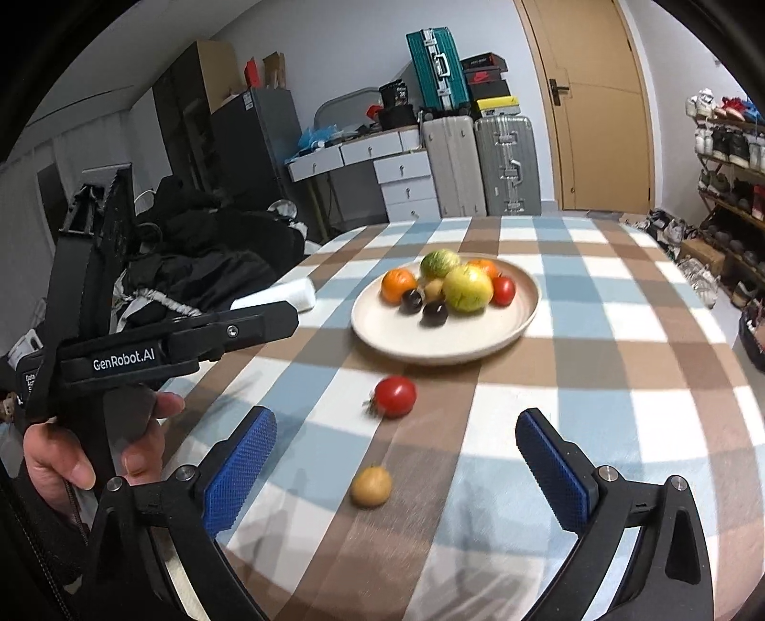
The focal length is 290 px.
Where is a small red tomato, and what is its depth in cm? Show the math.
Pixel: (395, 395)
Opposite edges: (387, 418), (401, 376)
Span in pixels = √((401 - 387)² + (418 - 376)²) = 44 px
Real span ≈ 3.5 cm
Depth = focal length · real span / span in pixels = 290 · 3.5 / 44 = 23.1 cm
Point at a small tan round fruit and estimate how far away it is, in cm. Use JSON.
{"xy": [371, 486], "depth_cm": 16.0}
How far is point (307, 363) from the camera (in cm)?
31.2
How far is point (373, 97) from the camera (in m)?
1.74
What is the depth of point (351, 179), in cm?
218.2
